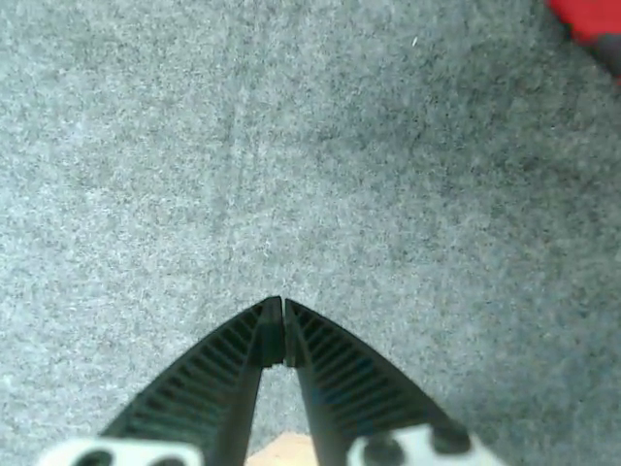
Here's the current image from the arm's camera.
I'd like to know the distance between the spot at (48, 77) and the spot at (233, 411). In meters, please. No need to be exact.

~0.16 m.

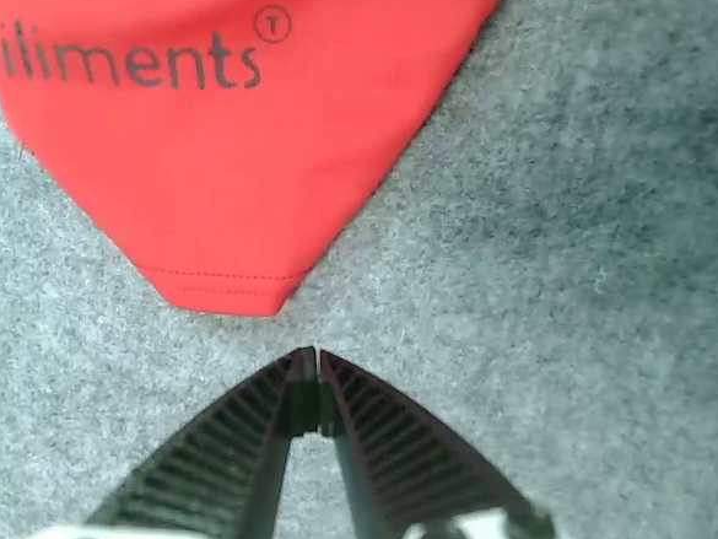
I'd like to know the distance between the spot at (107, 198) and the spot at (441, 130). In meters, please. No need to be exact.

~0.11 m.

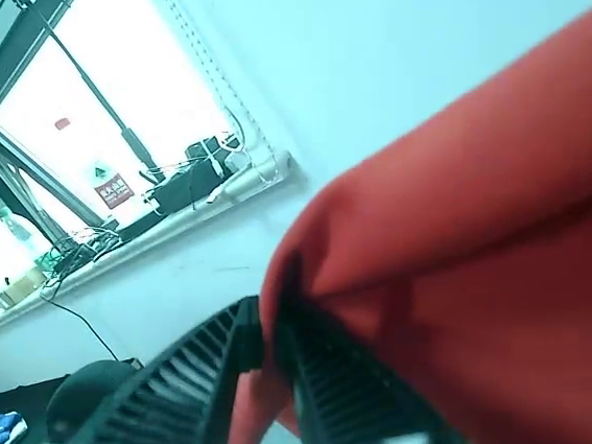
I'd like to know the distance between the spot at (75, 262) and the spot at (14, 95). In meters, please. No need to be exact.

~0.48 m.

